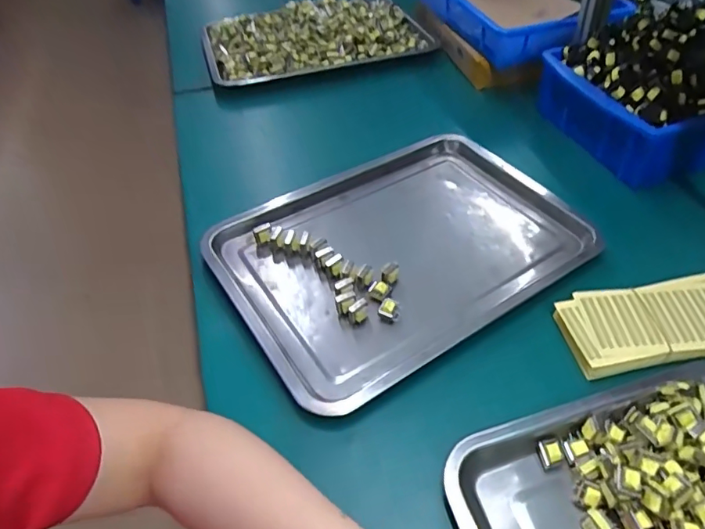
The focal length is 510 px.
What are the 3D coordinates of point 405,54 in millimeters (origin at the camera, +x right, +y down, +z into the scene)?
(91, -358, 867)

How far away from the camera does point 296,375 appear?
0.451 m

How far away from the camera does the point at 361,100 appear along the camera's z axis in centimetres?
86.7

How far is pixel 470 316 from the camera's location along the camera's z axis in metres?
0.493

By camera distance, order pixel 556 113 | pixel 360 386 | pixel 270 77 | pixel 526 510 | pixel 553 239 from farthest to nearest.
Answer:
1. pixel 270 77
2. pixel 556 113
3. pixel 553 239
4. pixel 360 386
5. pixel 526 510

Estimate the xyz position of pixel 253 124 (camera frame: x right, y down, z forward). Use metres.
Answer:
(-0.169, -0.241, 0.894)

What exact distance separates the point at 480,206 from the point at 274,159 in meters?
0.498

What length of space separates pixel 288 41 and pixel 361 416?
639mm

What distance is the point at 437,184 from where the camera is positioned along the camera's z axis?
0.646 m

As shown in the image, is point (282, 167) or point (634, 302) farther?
point (282, 167)

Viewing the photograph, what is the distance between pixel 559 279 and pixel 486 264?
0.259ft

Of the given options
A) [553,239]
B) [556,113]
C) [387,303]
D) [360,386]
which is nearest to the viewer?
[360,386]

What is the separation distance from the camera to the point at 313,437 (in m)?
0.429

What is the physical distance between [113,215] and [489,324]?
1375 millimetres

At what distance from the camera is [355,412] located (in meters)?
0.427

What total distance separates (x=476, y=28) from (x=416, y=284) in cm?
58.5

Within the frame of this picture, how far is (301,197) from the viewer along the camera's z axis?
0.623 metres

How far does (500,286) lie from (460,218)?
11.2cm

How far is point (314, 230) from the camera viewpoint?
24.02 inches

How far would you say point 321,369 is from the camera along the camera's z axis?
18.47 inches

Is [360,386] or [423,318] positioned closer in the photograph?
[360,386]

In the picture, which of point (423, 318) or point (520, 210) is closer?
point (423, 318)

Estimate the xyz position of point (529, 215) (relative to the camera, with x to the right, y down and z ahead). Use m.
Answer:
(0.212, -0.059, 0.601)
